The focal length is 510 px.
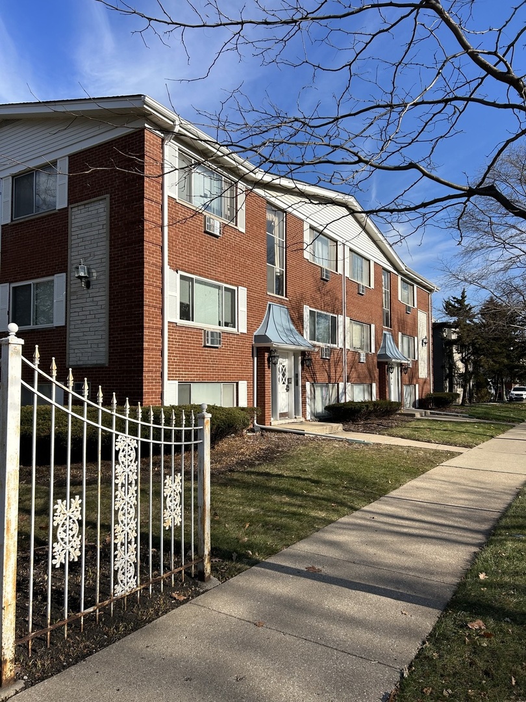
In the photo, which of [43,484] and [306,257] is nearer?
[43,484]

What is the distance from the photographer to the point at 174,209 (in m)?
11.8

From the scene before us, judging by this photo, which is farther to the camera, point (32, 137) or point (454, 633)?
point (32, 137)

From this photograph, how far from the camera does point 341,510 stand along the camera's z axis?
6676 millimetres

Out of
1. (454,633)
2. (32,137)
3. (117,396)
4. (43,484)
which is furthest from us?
(32,137)

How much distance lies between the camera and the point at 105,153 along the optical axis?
1180 cm

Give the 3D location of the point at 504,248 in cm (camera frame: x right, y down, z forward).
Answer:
(589, -250, 1256)

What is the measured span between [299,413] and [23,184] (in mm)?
10462

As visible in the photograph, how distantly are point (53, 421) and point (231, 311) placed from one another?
35.3 feet

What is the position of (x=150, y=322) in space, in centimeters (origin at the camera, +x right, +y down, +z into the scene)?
(-240, -62, 1096)

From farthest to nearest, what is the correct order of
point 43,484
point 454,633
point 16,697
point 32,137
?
point 32,137
point 43,484
point 454,633
point 16,697

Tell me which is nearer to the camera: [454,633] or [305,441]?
[454,633]

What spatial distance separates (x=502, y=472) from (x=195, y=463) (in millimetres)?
5750

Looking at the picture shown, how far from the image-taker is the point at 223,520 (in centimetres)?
602

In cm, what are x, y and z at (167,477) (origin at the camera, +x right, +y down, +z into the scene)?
(-77, 102, 416)

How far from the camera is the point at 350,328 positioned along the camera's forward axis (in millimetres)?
21328

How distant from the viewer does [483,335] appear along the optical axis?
25.2 m

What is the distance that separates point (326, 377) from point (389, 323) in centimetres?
843

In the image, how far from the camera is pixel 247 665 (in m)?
3.09

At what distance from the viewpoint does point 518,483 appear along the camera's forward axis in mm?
8586

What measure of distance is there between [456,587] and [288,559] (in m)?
1.52

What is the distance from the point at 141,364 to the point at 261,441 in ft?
11.4

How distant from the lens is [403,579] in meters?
4.45
